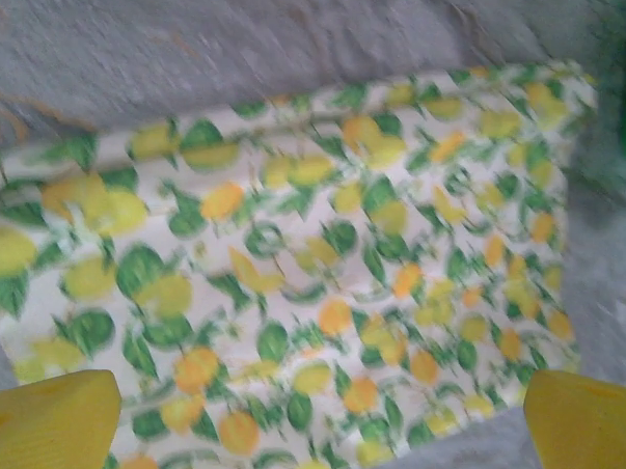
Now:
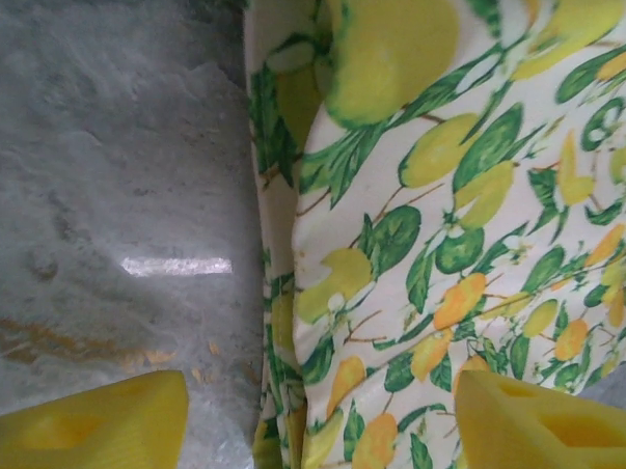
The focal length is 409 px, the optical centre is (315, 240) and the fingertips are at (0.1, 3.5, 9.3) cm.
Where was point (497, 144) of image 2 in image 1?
[146, 268]
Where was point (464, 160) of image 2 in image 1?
[120, 280]
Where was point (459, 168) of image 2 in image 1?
[120, 285]
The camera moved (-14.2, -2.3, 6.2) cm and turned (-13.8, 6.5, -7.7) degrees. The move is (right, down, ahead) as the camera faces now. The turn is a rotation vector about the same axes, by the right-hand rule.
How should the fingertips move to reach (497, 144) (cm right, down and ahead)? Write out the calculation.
Same point in image 1: (146, 268)
Lens distortion: small
With the camera's turn undone = (146, 268) rotated by (13.8, -6.5, 7.7) degrees = (89, 139)
Parallax in x = 89 - 497 = -408 px
Pixels from centre = 89 - 315 = -226 px
Depth = (focal length * move right - pixels from centre * move ahead) / parallax = (409 * (-14.2) - (-226) * 6.2) / (-408) = (-5807.8 - (-1401.2)) / (-408) = -4406.6 / (-408) = 10.8 cm
Right of the camera = (x - centre x) * depth / focal length = (497 - 315) * 10.8 / 409 = 4.8 cm
Down from the camera = (y - centre y) * depth / focal length = (144 - 240) * 10.8 / 409 = -2.5 cm
From the fingertips = (right, down, depth) - fingertips = (4.8, -2.5, 10.8) - (0.1, 3.5, 9.3) = (4.7, -6.0, 1.5) cm
If I closed now, would that point be between the fingertips? no
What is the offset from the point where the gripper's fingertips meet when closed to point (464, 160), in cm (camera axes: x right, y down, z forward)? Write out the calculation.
Same point in image 1: (120, 280)
Lens distortion: small
With the camera's turn undone = (120, 280) rotated by (13.8, -6.5, 7.7) degrees = (59, 148)
Parallax in x = 59 - 464 = -405 px
Pixels from centre = 59 - 315 = -256 px
Depth = (focal length * move right - pixels from centre * move ahead) / parallax = (409 * (-14.2) - (-256) * 6.2) / (-405) = (-5807.8 - (-1587.2)) / (-405) = -4220.6 / (-405) = 10.4 cm
Right of the camera = (x - centre x) * depth / focal length = (464 - 315) * 10.4 / 409 = 3.8 cm
Down from the camera = (y - centre y) * depth / focal length = (160 - 240) * 10.4 / 409 = -2.0 cm
From the fingertips = (right, down, depth) - fingertips = (3.8, -2.0, 10.4) - (0.1, 3.5, 9.3) = (3.7, -5.5, 1.1) cm
If I closed now, would that point be between the fingertips? no
